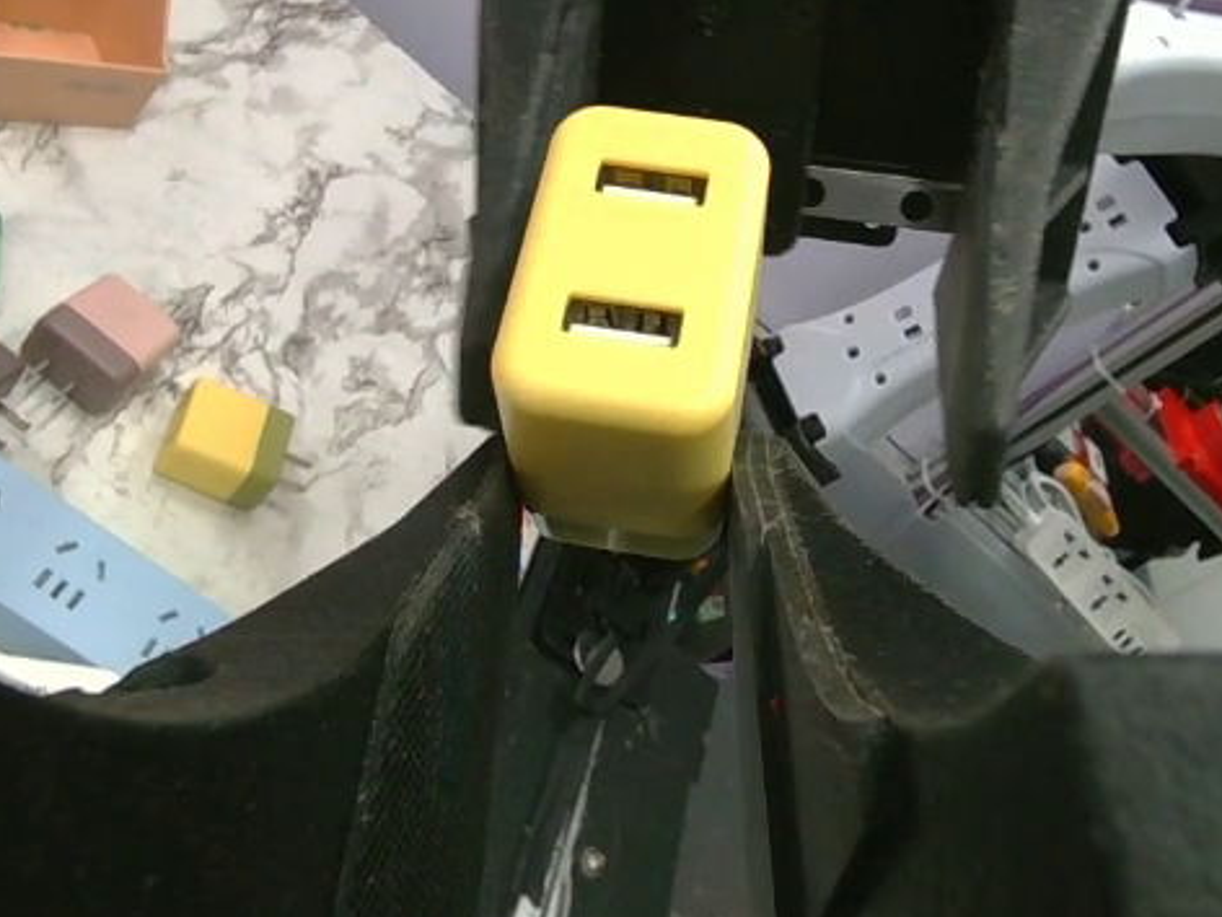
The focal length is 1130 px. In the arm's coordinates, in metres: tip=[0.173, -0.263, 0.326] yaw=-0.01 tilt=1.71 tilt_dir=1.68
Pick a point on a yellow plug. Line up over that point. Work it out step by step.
Yellow plug: pixel (627, 312)
Where the gripper would land: below the picture
Gap right in the picture ≈ -0.020 m
Gap up in the picture ≈ -0.009 m (measured in the arm's xy plane; from this camera angle, the point appears above the landing spot)
Picture right, in the arm's axes = (cos(yaw), sin(yaw)) = (cos(-0.01), sin(-0.01)) = (1.000, -0.010)
Picture up, in the arm's axes = (-sin(yaw), cos(yaw)) = (0.010, 1.000)
Move = gap right × picture right + gap up × picture up = -0.020 × (1.000, -0.010) + (-0.009) × (0.010, 1.000) = (-0.020, -0.009) m
New position = tip + move = (0.173, -0.263) + (-0.020, -0.009) = (0.153, -0.272) m
Length of the move = √((-0.020)² + (-0.009)²) = 0.022 m
Lined up before moving (within 0.02 m)? 0.022 ≥ 0.02, so no
